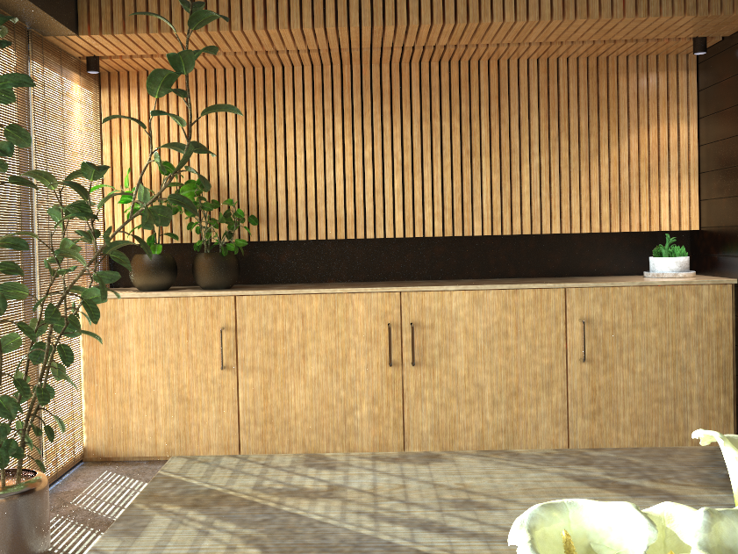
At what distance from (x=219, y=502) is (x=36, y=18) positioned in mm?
3856

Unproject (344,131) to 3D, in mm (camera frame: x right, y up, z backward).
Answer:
(-209, 1232, -6546)

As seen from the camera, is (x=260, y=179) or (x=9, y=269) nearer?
(x=9, y=269)

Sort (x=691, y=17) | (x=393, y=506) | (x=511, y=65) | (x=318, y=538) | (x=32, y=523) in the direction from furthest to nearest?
(x=511, y=65)
(x=691, y=17)
(x=32, y=523)
(x=393, y=506)
(x=318, y=538)

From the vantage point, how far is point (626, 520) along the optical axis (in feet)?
2.17

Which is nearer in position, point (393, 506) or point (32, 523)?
point (393, 506)

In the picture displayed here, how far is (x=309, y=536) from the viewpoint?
1.87 m

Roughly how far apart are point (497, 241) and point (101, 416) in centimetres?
346

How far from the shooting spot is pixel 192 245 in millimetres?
6583

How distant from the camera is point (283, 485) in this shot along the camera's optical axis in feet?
7.43

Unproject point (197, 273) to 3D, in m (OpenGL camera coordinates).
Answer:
(-1.32, 0.03, -5.95)

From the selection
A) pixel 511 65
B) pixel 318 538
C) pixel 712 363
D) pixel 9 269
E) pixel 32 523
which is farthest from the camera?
pixel 511 65

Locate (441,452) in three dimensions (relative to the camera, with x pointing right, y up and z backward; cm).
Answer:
(24, -58, -258)

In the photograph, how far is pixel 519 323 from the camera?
582 cm

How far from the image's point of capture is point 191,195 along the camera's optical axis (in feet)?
19.8

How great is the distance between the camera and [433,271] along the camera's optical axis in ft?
21.7

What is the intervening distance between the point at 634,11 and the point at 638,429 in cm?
298

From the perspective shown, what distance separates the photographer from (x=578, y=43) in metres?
5.88

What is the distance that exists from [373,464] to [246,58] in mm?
4313

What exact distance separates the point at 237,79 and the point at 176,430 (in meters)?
2.84

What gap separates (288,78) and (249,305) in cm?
193

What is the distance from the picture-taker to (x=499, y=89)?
20.9ft
